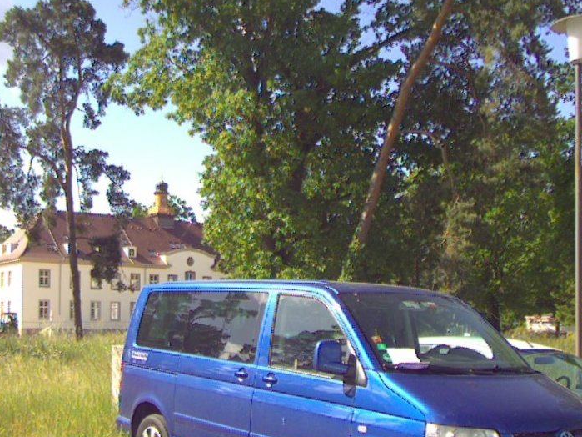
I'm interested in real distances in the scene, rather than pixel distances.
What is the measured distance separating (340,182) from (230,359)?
1337 inches

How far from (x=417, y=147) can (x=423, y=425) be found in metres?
36.5

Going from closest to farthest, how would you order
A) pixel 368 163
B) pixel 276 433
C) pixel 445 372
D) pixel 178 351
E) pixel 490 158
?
1. pixel 445 372
2. pixel 276 433
3. pixel 178 351
4. pixel 490 158
5. pixel 368 163

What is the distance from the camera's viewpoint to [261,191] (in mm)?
38416

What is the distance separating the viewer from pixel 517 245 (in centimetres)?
6241

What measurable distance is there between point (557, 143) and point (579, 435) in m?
47.2

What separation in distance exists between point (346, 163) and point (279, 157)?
117 inches

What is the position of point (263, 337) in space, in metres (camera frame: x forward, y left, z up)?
(6.55, 0.23, -0.91)

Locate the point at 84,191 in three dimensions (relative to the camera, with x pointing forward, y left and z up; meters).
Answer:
(51.62, 13.20, 1.72)

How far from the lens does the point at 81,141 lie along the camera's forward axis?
51.8 metres

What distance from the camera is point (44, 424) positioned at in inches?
346

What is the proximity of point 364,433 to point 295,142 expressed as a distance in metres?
34.0

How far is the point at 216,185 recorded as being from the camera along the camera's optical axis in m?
41.0

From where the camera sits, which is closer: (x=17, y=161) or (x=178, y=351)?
(x=178, y=351)

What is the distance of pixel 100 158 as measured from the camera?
50054mm

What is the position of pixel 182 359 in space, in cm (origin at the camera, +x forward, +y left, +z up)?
(734, 98, -122)

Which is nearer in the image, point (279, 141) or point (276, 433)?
point (276, 433)

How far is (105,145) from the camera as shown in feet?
168

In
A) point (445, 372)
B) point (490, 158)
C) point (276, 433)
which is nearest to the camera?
point (445, 372)

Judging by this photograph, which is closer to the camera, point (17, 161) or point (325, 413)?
point (325, 413)

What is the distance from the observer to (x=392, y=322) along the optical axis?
765cm

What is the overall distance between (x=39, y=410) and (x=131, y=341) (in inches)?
71.1

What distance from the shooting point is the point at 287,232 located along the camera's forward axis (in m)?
40.3
